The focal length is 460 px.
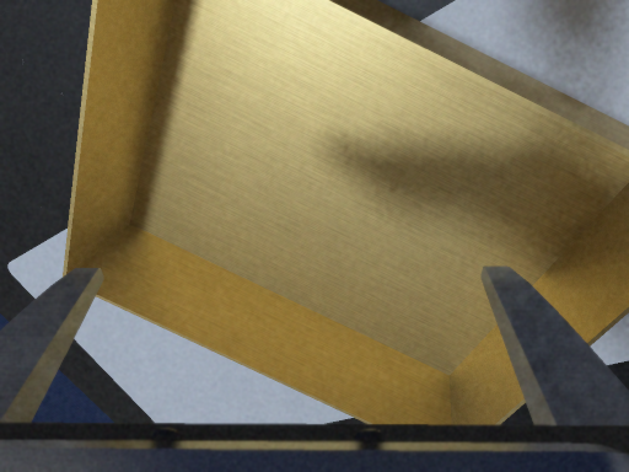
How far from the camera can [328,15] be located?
247mm

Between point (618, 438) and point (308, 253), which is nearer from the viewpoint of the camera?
point (618, 438)

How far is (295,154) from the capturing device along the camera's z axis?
0.293 metres

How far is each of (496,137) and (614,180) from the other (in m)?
0.070

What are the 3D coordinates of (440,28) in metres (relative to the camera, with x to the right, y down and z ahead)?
(0.067, -0.109, 0.242)

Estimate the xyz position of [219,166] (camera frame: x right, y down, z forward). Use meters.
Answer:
(-0.064, -0.047, 0.310)

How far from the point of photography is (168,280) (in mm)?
323

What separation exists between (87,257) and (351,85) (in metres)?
0.205

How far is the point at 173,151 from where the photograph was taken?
12.26 inches

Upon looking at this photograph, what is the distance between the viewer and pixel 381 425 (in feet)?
0.268

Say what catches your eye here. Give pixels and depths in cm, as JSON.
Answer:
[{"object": "bin", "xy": [340, 198], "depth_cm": 30.2}]

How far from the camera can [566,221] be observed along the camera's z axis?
0.277 metres

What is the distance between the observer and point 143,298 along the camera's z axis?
0.994 feet

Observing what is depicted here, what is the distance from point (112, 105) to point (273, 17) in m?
0.100

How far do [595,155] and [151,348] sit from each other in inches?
15.10

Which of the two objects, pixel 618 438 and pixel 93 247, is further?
pixel 93 247

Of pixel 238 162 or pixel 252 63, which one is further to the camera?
pixel 238 162

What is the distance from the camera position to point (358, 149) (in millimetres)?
282
